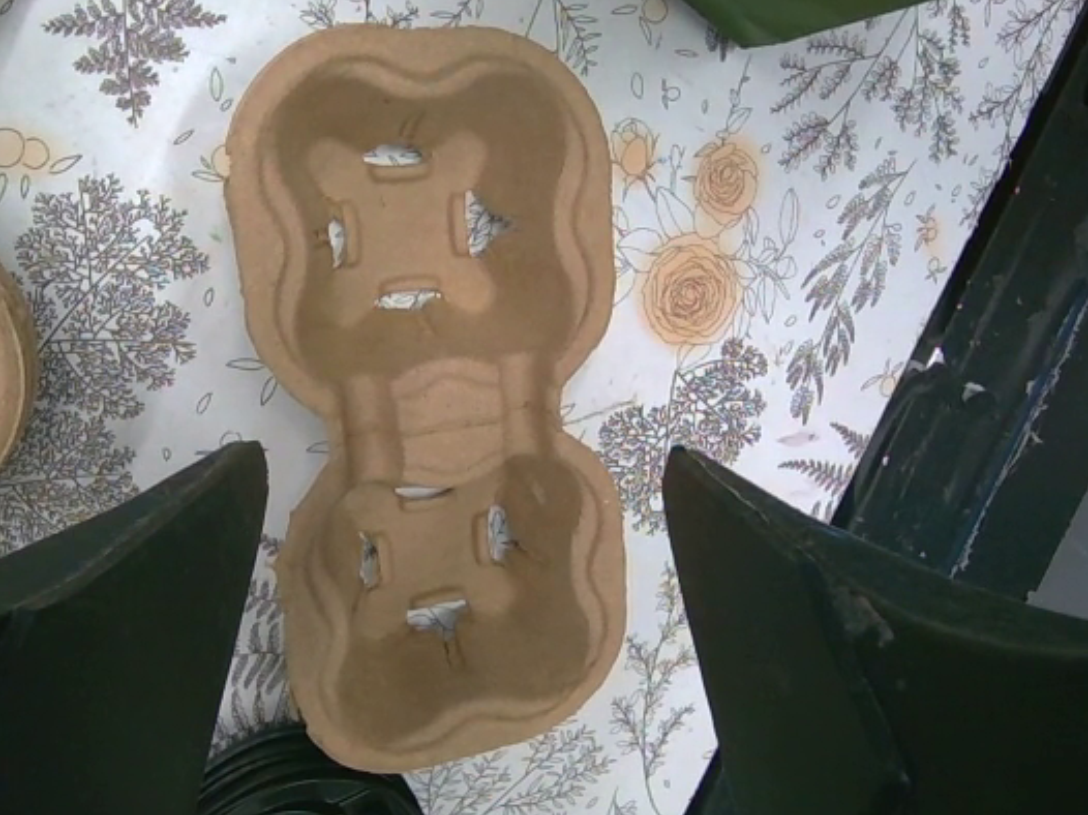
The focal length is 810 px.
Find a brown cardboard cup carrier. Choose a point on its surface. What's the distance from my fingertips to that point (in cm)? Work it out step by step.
Where the fingertips would meet: pixel (464, 465), depth ≈ 14.9 cm
Brown cardboard cup carrier: pixel (420, 203), depth ≈ 25.9 cm
Forward = object depth - fingertip depth = 25.9 - 14.9 = 11.0 cm
Right of the fingertips ≈ -1.5 cm
Down from the fingertips ≈ -7.0 cm
Total distance = √(forward² + right² + down²) = √(11.0² + (-1.5)² + (-7.0)²) = 13.1 cm
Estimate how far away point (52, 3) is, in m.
0.220
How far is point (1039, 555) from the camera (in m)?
0.376
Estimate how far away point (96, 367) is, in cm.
24.0
